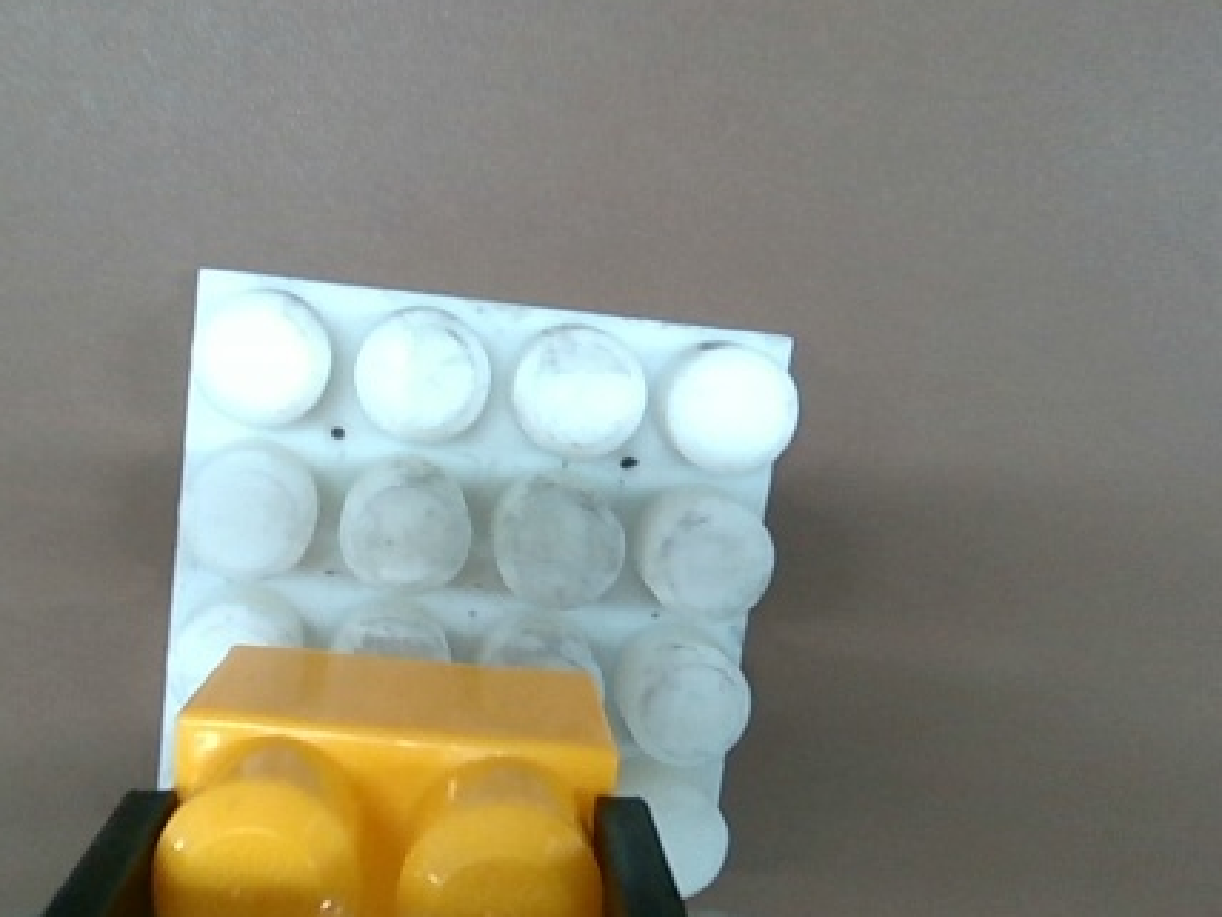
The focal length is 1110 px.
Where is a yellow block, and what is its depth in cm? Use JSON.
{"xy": [366, 798], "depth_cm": 15.1}
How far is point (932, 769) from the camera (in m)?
0.264
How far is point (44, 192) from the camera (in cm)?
23.0
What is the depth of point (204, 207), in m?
0.233
